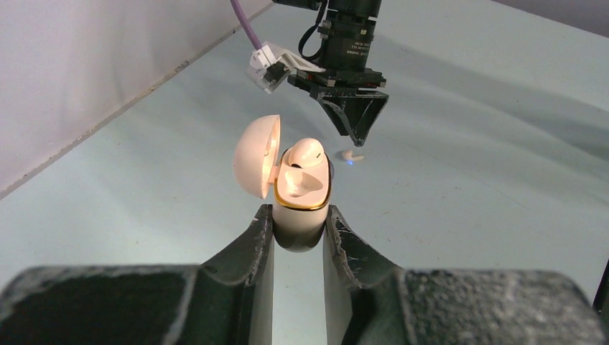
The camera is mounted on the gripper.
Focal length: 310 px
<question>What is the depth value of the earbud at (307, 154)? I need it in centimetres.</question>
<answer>13.1 cm</answer>
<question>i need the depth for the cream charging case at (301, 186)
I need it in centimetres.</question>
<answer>12.3 cm</answer>
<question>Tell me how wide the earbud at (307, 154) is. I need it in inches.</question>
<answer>0.6 in</answer>
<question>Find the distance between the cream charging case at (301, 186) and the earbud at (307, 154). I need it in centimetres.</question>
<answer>1.6 cm</answer>
